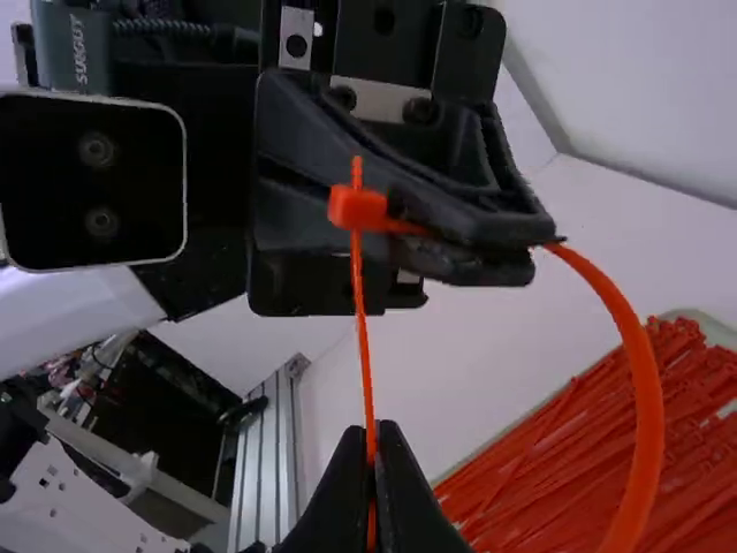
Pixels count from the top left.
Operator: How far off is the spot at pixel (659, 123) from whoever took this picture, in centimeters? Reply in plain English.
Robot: The range from the camera to the spot at pixel (659, 123) is 56.0 centimetres.
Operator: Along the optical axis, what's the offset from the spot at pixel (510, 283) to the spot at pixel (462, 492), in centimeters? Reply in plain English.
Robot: The range offset of the spot at pixel (462, 492) beyond the spot at pixel (510, 283) is 42.0 centimetres.
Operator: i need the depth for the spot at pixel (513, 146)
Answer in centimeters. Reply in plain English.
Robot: By my estimate, the spot at pixel (513, 146) is 80.1 centimetres from the camera.
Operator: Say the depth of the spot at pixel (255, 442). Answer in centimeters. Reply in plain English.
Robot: The depth of the spot at pixel (255, 442) is 77.8 centimetres.
